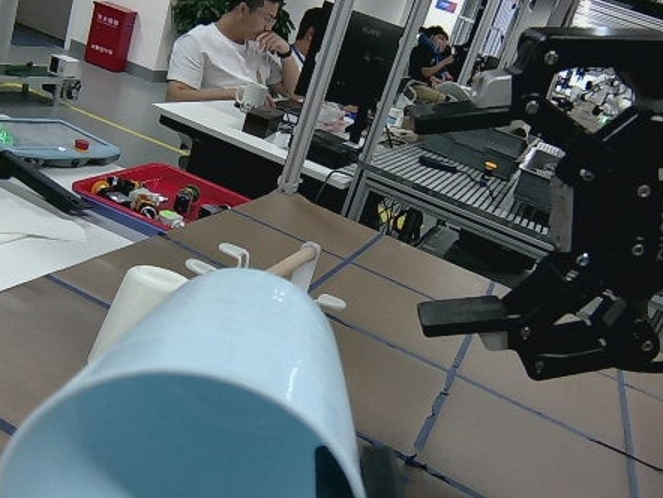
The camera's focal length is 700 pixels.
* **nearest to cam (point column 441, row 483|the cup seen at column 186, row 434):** cup seen at column 186, row 434
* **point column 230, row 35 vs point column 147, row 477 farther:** point column 230, row 35
